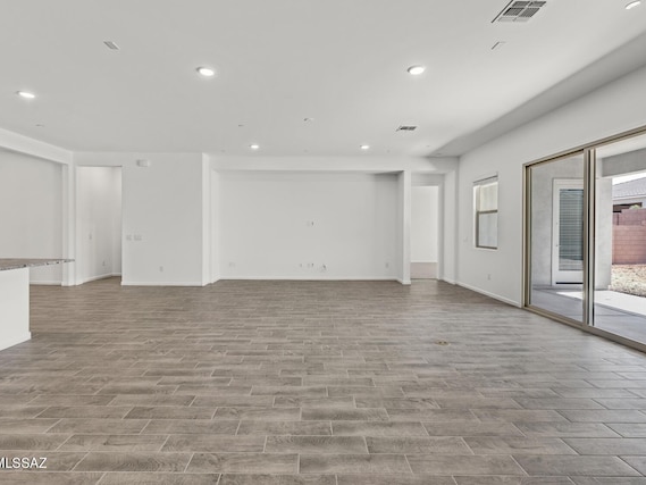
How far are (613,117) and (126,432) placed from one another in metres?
5.62

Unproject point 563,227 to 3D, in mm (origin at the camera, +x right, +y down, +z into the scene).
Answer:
(5460, -335, 8117)

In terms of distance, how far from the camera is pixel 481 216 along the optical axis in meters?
7.51

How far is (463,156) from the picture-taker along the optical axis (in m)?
8.22

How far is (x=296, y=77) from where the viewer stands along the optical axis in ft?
13.3

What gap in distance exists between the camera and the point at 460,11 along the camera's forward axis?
9.36 ft

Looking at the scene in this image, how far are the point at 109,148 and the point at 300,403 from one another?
7410mm

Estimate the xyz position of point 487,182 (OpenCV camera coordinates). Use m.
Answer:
(3.32, -1.22, 7.17)

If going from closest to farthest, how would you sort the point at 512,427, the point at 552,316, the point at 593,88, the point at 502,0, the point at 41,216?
the point at 512,427
the point at 502,0
the point at 593,88
the point at 552,316
the point at 41,216

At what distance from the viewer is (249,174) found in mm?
8938

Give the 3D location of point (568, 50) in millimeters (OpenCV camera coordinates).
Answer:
(2355, -1847, 3437)

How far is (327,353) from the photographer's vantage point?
353 cm

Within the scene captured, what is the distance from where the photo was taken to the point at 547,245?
26.4 feet

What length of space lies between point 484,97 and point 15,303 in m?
6.17

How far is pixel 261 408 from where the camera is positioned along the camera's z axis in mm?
2418

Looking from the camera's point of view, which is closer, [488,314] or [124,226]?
[488,314]

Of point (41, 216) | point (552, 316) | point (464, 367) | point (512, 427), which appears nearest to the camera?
point (512, 427)

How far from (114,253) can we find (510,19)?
10.2 meters

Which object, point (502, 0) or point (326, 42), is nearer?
point (502, 0)

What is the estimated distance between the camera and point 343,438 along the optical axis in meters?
2.08

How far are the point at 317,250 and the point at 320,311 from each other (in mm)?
3921

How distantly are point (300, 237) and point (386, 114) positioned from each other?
4.56 meters

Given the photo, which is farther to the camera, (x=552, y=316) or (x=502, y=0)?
(x=552, y=316)
